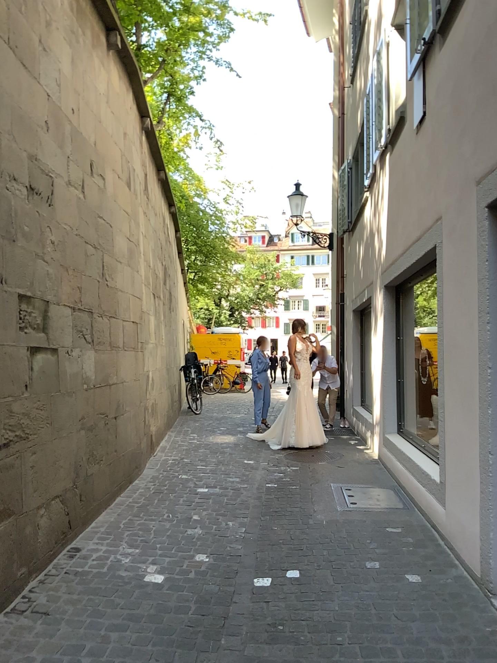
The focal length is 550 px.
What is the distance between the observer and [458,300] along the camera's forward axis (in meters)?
3.27

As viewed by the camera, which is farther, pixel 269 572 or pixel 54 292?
pixel 54 292

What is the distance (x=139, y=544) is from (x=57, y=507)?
0.61m

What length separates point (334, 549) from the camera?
3623mm

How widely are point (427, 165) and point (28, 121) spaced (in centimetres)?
278

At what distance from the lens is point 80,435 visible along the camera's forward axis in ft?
13.3

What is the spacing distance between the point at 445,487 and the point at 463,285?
1.35 meters

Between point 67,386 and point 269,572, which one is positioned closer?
point 269,572

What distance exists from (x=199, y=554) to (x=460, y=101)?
326 centimetres

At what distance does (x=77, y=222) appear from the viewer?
13.8ft

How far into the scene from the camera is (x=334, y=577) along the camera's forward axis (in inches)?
126

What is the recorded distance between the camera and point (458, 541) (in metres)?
3.33

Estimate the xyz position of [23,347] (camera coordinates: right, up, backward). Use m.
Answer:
(-1.29, -0.10, -3.16)

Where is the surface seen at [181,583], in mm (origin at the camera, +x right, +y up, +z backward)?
(-394, -1458, -3180)

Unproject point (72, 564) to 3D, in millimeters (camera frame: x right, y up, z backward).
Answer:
(-1076, -1427, -3352)

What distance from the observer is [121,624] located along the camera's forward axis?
270 centimetres

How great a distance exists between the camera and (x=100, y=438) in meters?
4.55

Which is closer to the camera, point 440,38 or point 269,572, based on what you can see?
point 269,572

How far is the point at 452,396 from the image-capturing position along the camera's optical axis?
348cm

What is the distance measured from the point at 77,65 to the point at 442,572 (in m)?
4.53

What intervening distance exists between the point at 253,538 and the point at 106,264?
2.65 meters
